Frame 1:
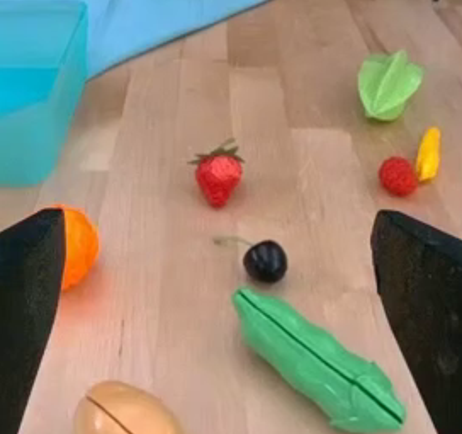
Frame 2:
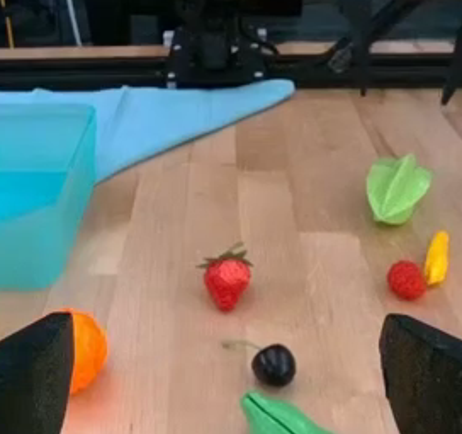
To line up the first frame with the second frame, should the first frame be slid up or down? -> Down.
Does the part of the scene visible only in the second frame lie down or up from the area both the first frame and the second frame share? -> Up.
